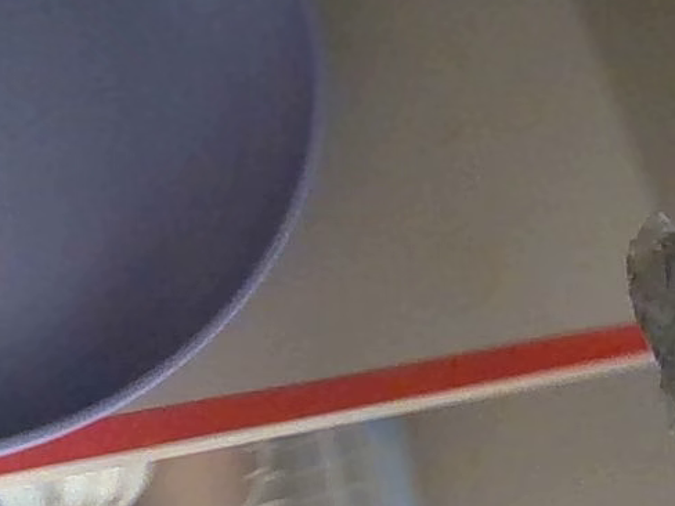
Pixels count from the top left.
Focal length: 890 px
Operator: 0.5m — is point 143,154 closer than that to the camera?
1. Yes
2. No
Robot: 1
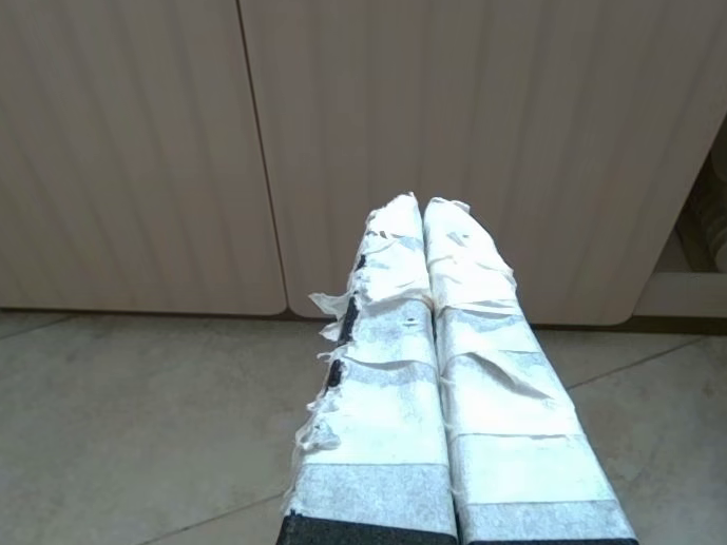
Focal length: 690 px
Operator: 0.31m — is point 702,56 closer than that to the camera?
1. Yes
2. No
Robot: 2
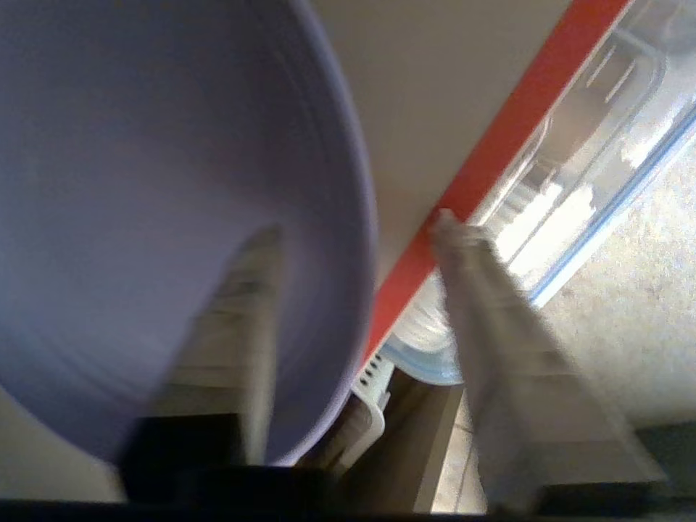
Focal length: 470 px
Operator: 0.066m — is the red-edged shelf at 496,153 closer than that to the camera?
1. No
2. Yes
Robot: 1
